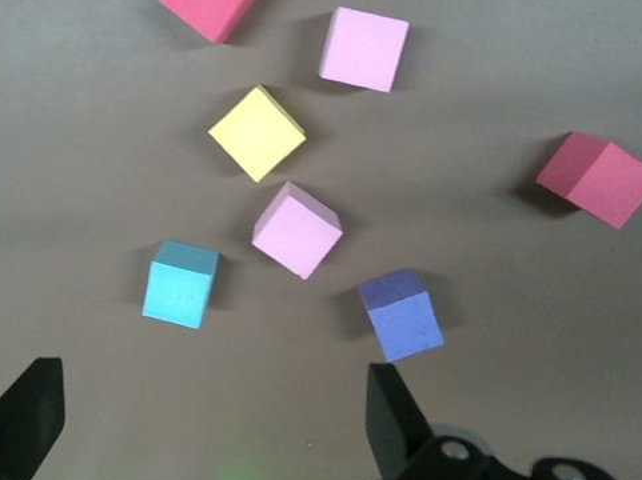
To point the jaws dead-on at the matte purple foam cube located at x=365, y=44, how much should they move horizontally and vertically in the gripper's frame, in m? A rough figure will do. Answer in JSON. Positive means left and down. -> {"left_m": -0.11, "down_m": -0.16}
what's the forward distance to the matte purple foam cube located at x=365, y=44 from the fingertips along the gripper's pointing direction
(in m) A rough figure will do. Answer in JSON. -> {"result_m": 0.29}
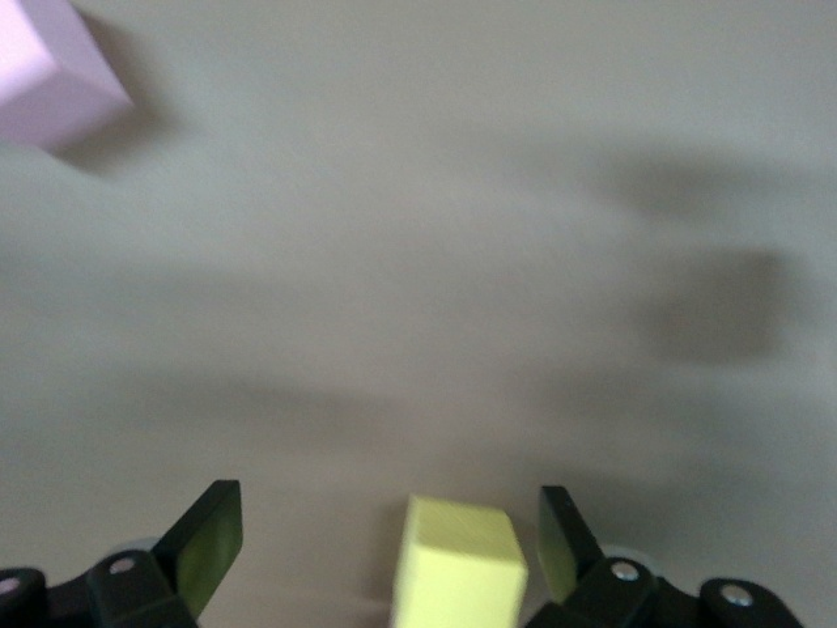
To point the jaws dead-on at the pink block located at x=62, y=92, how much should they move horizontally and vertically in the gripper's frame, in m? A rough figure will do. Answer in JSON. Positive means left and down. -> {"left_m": 0.17, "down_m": -0.17}
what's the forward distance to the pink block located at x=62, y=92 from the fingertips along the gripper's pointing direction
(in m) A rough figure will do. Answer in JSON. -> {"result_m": 0.10}
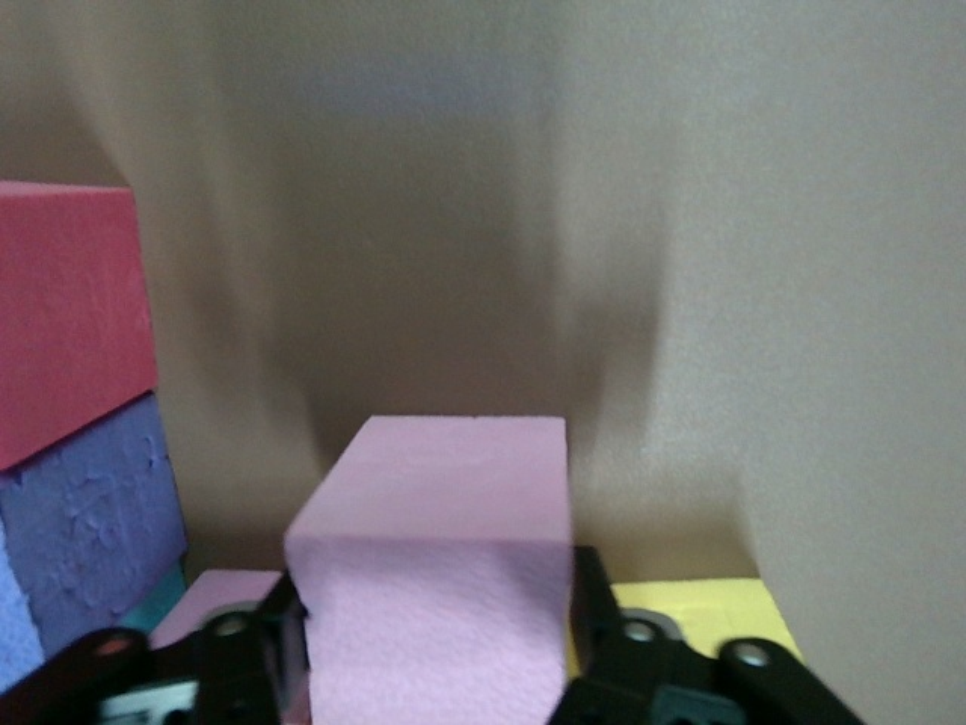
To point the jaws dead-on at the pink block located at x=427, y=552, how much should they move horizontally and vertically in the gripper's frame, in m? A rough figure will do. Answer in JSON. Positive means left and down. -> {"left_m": 0.00, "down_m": -0.03}
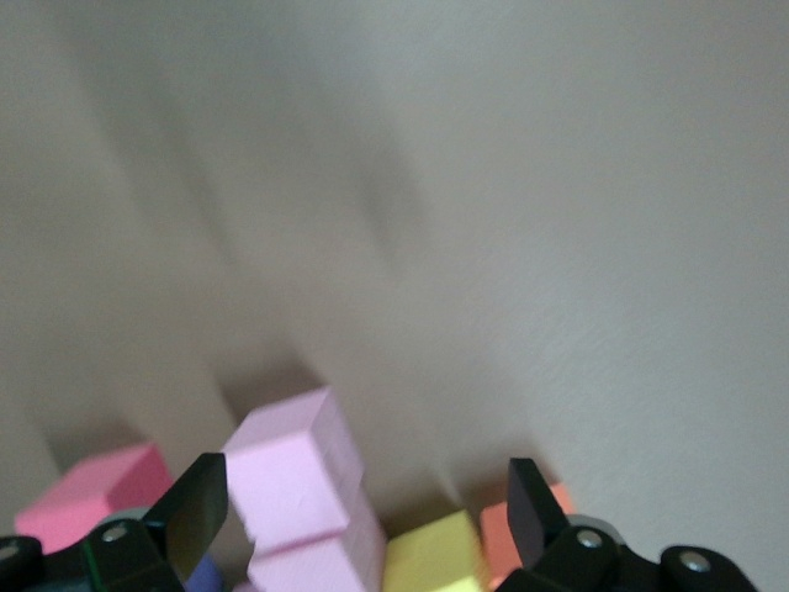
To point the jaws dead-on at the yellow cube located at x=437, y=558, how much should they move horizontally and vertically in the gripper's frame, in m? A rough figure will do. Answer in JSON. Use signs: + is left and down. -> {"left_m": -0.03, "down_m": 0.11}
